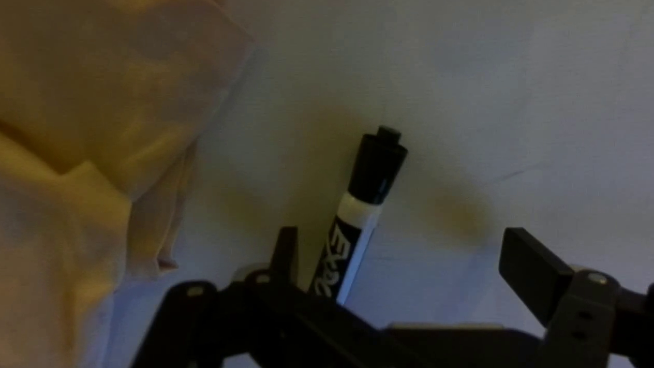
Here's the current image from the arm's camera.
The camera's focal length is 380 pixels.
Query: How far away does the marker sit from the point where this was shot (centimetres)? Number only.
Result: 15.7
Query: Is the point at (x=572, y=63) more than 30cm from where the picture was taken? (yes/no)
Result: no
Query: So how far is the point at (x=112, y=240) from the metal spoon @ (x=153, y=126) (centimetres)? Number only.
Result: metal spoon not found
